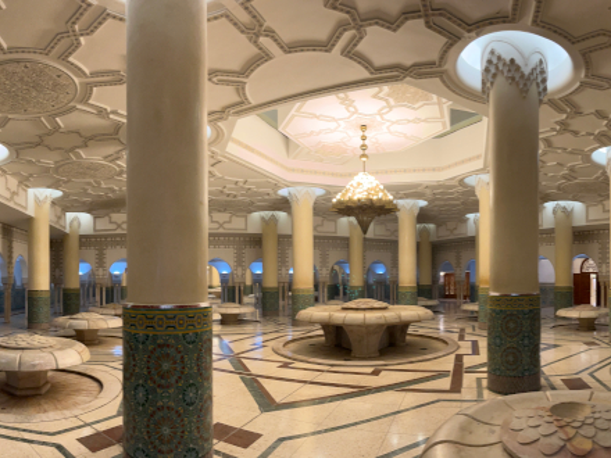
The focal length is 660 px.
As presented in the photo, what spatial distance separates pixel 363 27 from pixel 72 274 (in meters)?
12.9

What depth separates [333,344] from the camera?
8745 millimetres

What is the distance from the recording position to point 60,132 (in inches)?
331

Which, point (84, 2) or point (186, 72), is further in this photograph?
point (84, 2)

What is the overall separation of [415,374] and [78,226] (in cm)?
1205

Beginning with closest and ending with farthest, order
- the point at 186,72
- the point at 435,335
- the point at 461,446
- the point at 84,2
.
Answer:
the point at 461,446, the point at 186,72, the point at 84,2, the point at 435,335

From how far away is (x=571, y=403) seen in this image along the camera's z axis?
274cm

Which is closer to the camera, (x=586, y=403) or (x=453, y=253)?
(x=586, y=403)

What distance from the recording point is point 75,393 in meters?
6.02

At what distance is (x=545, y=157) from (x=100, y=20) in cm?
691

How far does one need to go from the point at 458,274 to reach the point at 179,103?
1794 centimetres

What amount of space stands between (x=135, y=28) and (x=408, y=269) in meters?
11.5

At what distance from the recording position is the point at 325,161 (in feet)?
42.4

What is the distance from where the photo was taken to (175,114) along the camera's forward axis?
356 cm

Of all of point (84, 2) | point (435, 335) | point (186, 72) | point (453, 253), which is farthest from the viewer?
point (453, 253)

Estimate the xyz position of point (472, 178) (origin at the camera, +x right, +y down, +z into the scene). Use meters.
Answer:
(3.10, -0.93, 11.88)

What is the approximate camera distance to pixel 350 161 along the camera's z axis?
513 inches

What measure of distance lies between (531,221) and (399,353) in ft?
10.4

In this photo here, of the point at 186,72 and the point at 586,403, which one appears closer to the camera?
the point at 586,403

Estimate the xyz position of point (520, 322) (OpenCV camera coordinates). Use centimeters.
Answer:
(178, 78, 530)

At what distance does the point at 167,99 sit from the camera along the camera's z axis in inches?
140

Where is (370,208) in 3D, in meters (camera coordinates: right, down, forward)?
(0.97, -0.29, 9.55)

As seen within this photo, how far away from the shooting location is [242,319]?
1405 cm
